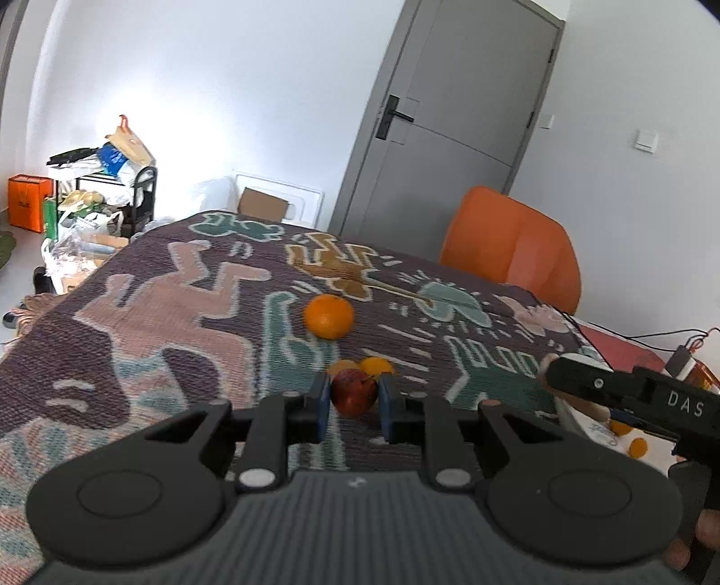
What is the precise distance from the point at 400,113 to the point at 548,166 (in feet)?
2.553

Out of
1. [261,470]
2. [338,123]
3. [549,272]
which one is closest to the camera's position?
[261,470]

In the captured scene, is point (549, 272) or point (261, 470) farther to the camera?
point (549, 272)

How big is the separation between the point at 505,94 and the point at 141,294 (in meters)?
1.865

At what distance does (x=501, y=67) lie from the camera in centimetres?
132.5

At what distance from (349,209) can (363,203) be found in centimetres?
8.0

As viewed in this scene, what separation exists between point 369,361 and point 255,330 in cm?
9.6

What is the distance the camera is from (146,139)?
1.383 m

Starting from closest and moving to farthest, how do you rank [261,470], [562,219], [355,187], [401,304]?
[261,470] < [401,304] < [562,219] < [355,187]

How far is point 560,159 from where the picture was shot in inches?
49.91

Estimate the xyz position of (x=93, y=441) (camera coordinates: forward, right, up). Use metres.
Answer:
(0.134, -0.150, -0.080)

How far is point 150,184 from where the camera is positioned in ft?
4.756

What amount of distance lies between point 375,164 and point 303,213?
1.444ft

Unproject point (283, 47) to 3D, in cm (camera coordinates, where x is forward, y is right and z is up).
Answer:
(124.3, -35.3, 122.0)

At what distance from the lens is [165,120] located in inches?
53.22

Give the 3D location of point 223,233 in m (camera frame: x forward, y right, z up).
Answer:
(0.405, -0.172, 0.088)

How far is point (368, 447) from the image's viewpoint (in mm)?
207

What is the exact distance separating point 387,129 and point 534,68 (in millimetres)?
954

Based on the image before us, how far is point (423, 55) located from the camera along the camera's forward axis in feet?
4.264

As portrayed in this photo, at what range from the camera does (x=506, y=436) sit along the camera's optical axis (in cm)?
7.3

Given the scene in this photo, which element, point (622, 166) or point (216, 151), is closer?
point (622, 166)

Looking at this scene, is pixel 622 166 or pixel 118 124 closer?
pixel 622 166

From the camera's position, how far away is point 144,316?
234 millimetres
